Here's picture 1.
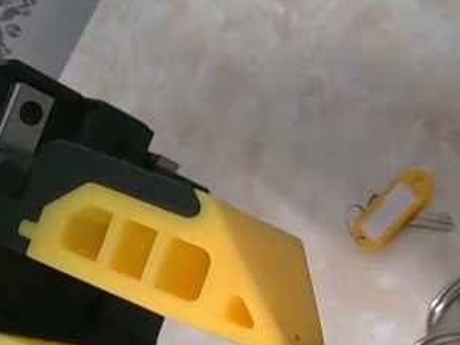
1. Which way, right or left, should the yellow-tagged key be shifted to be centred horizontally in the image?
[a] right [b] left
b
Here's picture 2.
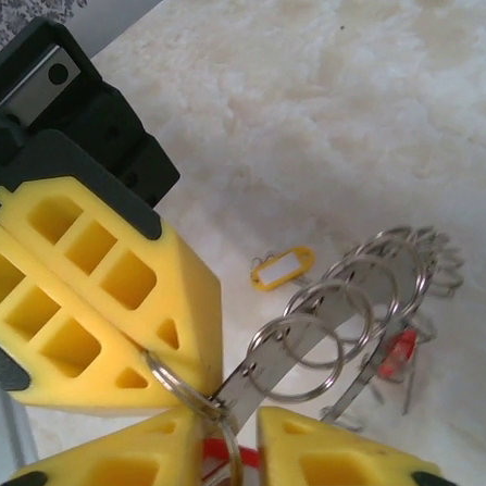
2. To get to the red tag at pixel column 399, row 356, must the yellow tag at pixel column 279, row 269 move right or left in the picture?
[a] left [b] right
b
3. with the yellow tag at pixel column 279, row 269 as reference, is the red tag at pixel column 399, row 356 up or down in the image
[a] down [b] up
a
